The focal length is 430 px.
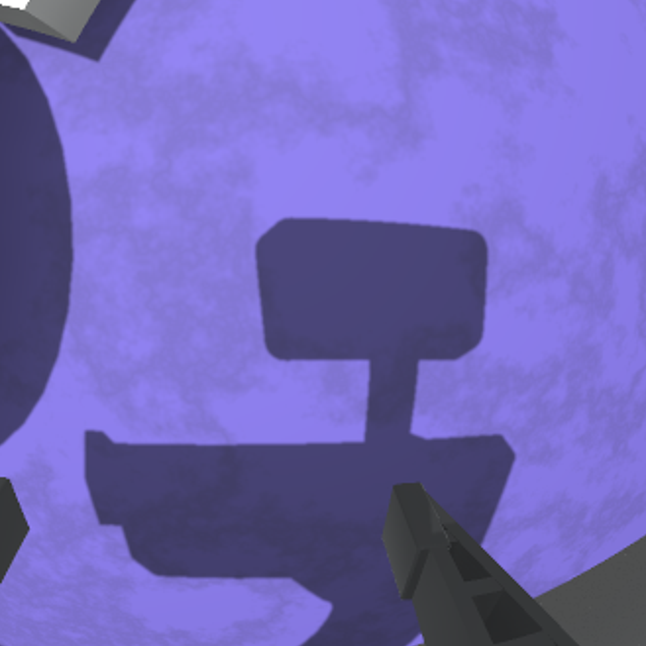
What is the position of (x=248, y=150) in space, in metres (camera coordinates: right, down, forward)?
(-0.018, -0.044, 0.101)

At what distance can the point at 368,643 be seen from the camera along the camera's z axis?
0.18 meters

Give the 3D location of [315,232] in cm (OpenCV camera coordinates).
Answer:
(-0.2, -2.4, 11.0)

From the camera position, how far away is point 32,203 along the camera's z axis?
9.5 centimetres

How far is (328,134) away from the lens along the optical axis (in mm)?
103

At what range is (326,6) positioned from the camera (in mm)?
91

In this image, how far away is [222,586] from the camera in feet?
0.49

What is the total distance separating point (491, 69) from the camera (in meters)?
0.10

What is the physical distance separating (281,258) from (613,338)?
12.5cm

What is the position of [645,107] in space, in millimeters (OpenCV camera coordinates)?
(115, -79, 110)

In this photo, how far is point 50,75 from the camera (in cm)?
8.4

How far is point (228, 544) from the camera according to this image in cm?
14.1

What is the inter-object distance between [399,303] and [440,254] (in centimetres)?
1.8

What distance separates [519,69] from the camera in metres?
0.10

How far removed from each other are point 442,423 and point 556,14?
0.459 feet
